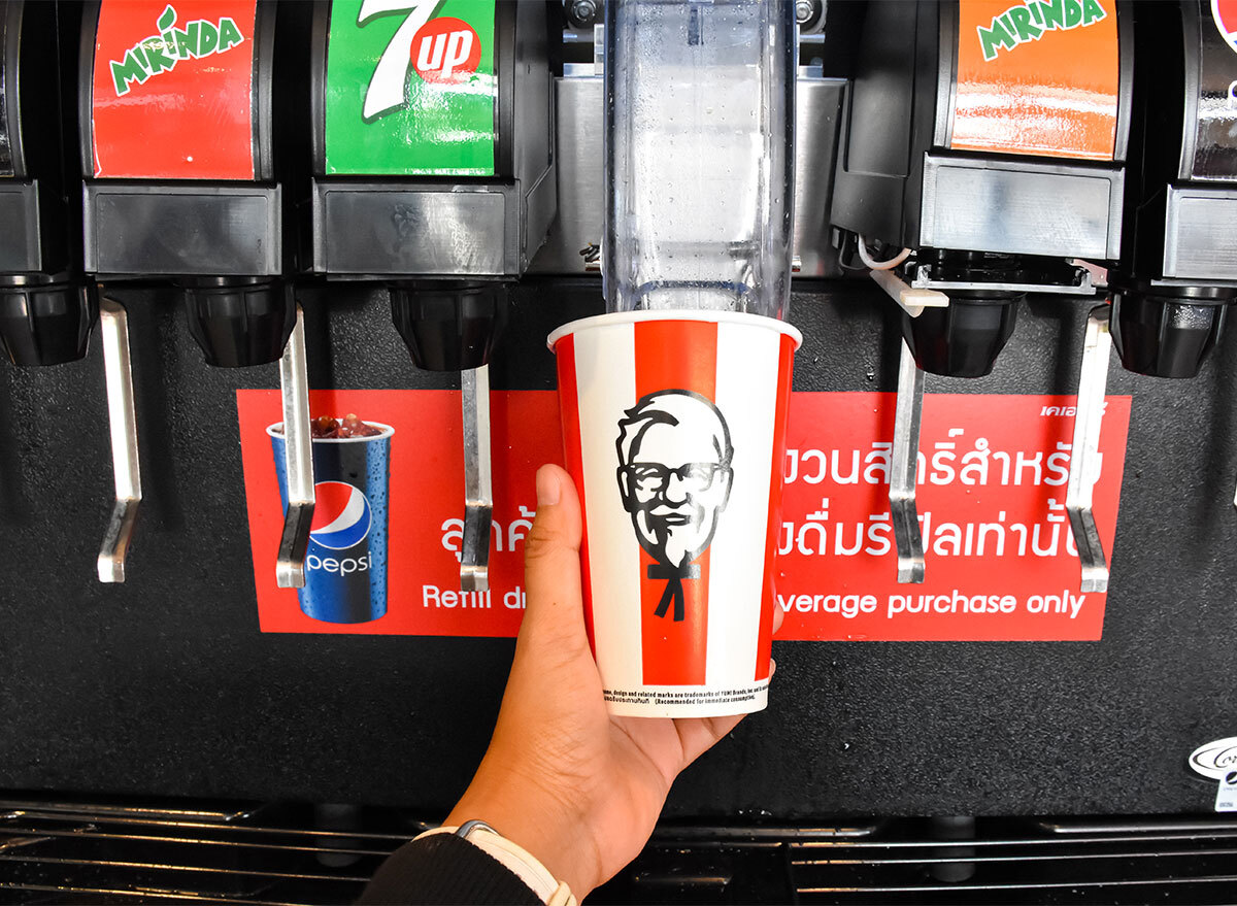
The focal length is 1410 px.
breadth of the black dispenser nozzle at pixel (966, 315) (cm): 5.2
approx. length of the red advertising sign at pixel (817, 526) (cm): 39.4
the kfc cup held in hand at pixel (679, 500) width estimate (cm): 7.3
deeper object, the red advertising sign at pixel (817, 526) vs the kfc cup held in hand at pixel (679, 500): red advertising sign
